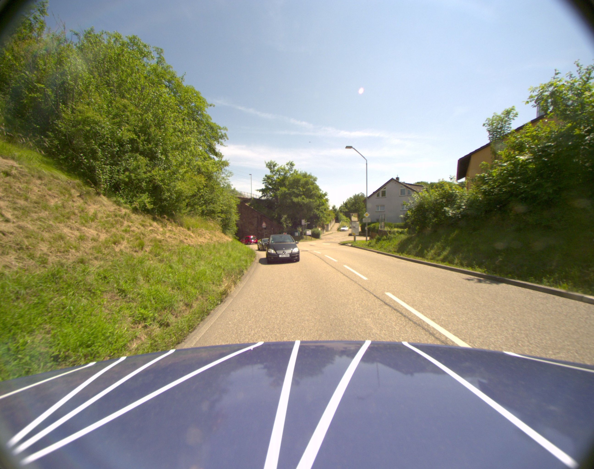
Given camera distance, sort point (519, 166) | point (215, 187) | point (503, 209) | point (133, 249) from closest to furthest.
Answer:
point (133, 249)
point (519, 166)
point (503, 209)
point (215, 187)

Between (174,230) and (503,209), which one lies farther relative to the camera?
(503,209)

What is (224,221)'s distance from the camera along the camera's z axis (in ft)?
58.9

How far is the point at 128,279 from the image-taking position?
12.5 ft

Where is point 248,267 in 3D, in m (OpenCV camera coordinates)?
(-2.39, 1.45, 9.99)

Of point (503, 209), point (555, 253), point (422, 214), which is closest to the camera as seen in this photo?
point (555, 253)

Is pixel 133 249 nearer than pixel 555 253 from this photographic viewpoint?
Yes

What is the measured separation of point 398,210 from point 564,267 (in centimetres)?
3803

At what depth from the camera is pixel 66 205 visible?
5008 millimetres

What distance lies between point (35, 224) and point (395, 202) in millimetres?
44798

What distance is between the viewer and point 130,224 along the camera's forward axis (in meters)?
6.10

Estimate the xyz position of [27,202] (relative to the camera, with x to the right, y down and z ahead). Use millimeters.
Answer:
(-5511, -691, 4240)

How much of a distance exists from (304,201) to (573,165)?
28.3 metres

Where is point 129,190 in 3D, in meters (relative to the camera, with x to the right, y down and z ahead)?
(-5.71, -1.57, 7.07)

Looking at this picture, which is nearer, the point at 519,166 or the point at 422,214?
the point at 519,166

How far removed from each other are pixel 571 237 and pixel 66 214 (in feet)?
43.3

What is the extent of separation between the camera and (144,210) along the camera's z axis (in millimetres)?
6590

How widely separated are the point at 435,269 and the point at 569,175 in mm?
5152

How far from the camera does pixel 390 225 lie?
19.8 meters

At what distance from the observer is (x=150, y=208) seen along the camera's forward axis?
777 centimetres

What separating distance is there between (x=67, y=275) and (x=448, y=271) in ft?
32.8

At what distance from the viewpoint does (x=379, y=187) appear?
42374mm

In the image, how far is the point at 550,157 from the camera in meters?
6.74
